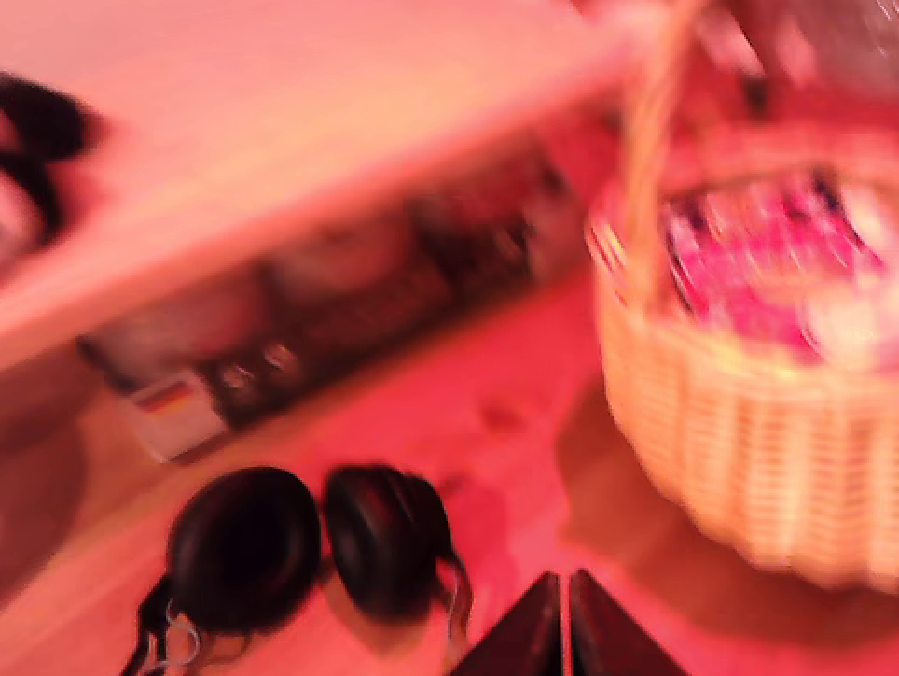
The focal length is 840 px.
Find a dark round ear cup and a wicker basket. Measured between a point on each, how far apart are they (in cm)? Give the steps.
Dark round ear cup: at (247, 544), depth ≈ 38.7 cm
Wicker basket: at (881, 478), depth ≈ 30.9 cm
Gap across the image ≈ 26.1 cm
Depth gap = 38.7 - 30.9 = 7.8 cm
Total distance = √(gap across the image² + depth gap²) = √(26.1² + 7.8²) = 27.2 cm
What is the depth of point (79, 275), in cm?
39.7
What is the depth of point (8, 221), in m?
0.40
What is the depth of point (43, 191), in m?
0.42
